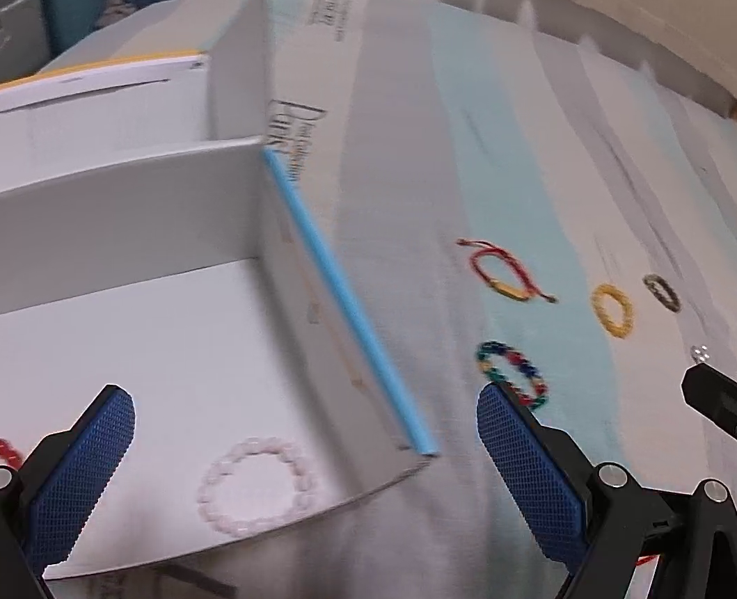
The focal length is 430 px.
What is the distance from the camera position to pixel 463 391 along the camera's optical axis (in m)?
0.33

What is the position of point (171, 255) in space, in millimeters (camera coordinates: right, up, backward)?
(-156, 34, -315)

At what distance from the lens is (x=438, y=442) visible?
0.30m

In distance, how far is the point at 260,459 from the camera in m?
0.27

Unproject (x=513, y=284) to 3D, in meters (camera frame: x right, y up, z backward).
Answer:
(0.146, 0.014, -0.413)

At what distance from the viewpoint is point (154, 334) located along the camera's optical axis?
0.30 meters

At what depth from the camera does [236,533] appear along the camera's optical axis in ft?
0.76

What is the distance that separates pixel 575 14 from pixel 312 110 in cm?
102.6

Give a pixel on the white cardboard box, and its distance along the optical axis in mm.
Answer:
(85, 226), 250 mm

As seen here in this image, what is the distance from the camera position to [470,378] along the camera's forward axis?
0.34 metres

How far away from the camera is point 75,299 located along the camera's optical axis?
292 millimetres

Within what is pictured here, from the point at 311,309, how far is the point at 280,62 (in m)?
0.56

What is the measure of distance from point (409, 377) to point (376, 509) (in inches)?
4.16

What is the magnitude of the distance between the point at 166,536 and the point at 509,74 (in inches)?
37.75

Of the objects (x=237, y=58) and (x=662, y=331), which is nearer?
(x=237, y=58)

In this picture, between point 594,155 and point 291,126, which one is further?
point 594,155

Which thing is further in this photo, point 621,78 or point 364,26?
point 621,78

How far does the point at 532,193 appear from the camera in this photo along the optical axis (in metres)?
0.54
